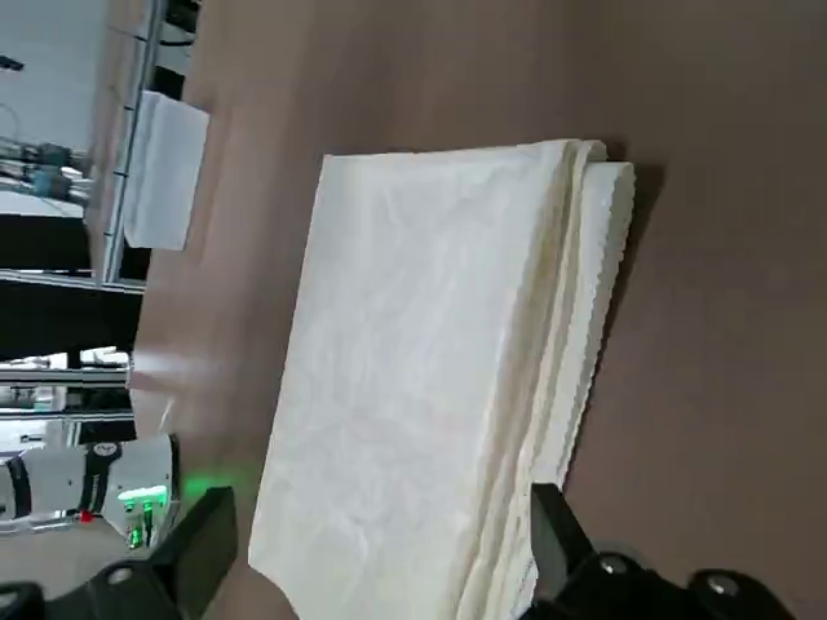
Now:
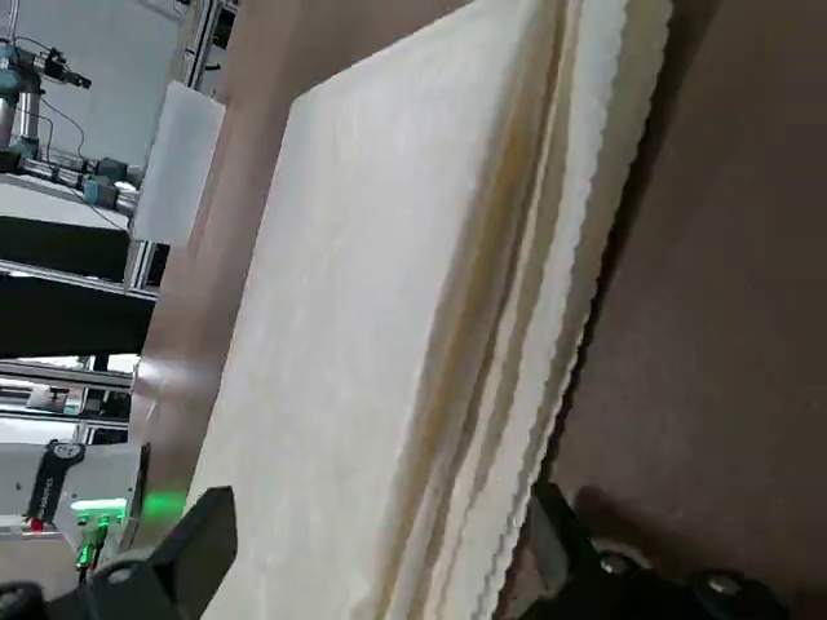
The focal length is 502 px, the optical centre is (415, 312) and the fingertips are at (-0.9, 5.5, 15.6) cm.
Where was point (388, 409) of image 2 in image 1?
[466, 413]
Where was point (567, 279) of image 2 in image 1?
[586, 329]
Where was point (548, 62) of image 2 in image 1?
[563, 206]
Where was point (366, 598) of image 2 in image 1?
[468, 527]
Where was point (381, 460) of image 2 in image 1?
[465, 445]
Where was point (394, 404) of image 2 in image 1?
[471, 410]
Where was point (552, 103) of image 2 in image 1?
[567, 233]
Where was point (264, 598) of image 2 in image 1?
[368, 541]
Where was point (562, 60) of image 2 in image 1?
[572, 206]
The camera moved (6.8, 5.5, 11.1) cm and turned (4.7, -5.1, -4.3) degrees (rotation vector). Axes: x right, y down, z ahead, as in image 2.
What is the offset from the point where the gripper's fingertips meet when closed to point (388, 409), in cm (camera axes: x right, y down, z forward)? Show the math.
Same point in image 1: (466, 413)
Lens distortion: small
Corrected for the turn = (466, 413) rotated by (-4.7, 5.1, 4.3) degrees = (504, 464)
Shift in x = 504 - 388 = 116 px
Pixels from centre = 504 - 415 = 89 px
Depth = (focal length × move right - pixels from centre × move ahead) / shift = (502 × 6.8 - 89 × 11.1) / 116 = (3413.6 - 987.9) / 116 = 2425.7 / 116 = 20.9 cm
Right of the camera = (x - centre x) × depth / focal length = (388 - 415) × 20.9 / 502 = -1.1 cm
Down from the camera = (y - centre y) × depth / focal length = (409 - 312) × 20.9 / 502 = 4.0 cm
Offset = (right, down, depth) - fingertips = (-1.1, 4.0, 20.9) - (-0.9, 5.5, 15.6) = (-0.2, -1.5, 5.3) cm
Would the fingertips close on that exact spot? no
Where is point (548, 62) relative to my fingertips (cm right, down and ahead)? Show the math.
Same point in image 1: (563, 206)
Lens distortion: small
Corrected for the turn = (563, 206) rotated by (-4.7, 5.1, 4.3) degrees = (617, 259)
Shift in y = 259 - 62 = 197 px
Pixels from centre = 259 - 312 = -53 px
Depth = (focal length × move down - pixels from centre × move ahead) / shift = (502 × 5.5 - (-53) × 11.1) / 197 = (2761 - (-588.3)) / 197 = 3349.3 / 197 = 17.0 cm
Right of the camera = (x - centre x) × depth / focal length = (548 - 415) × 17.0 / 502 = 4.5 cm
Down from the camera = (y - centre y) × depth / focal length = (62 - 312) × 17.0 / 502 = -8.5 cm
Offset = (right, down, depth) - fingertips = (4.5, -8.5, 17.0) - (-0.9, 5.5, 15.6) = (5.4, -14.0, 1.4) cm
Would the fingertips close on that exact spot? no
